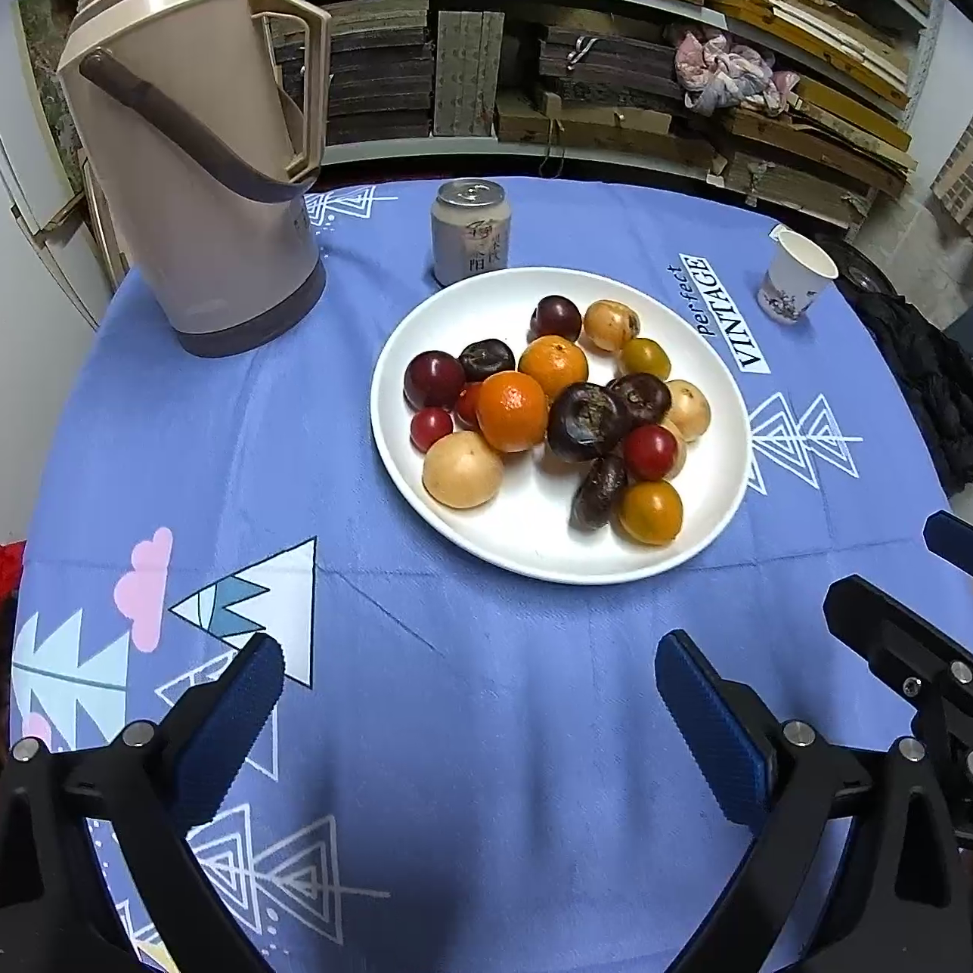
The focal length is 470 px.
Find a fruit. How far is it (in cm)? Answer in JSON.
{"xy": [462, 469], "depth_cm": 25.5}
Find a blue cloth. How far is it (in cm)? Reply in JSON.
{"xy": [478, 786], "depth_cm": 21.8}
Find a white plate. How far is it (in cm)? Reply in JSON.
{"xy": [521, 531], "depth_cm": 27.2}
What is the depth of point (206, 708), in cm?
7.5
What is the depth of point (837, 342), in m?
0.374
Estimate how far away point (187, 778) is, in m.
0.061
